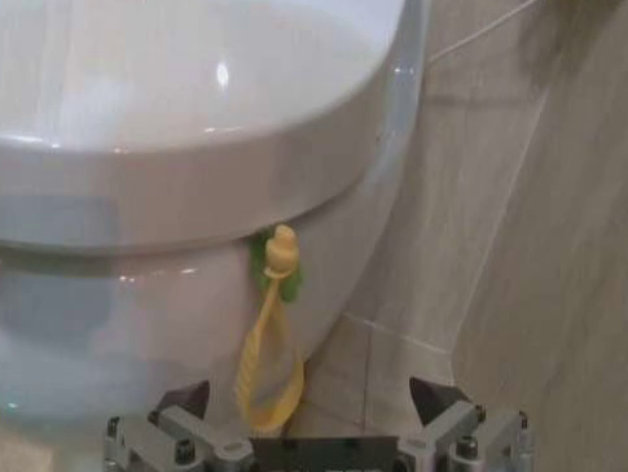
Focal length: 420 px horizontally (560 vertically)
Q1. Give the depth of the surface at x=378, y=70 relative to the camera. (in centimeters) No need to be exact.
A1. Roughly 30cm from the viewpoint.

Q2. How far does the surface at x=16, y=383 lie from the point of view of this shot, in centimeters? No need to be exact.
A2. Somewhere near 20cm.

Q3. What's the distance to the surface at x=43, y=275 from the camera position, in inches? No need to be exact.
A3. Somewhere near 7in.

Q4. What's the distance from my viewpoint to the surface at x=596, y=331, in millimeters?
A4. The camera is 471mm from the surface at x=596, y=331.

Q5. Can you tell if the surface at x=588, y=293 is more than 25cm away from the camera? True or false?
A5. True.

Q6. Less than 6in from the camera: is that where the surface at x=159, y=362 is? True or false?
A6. False.

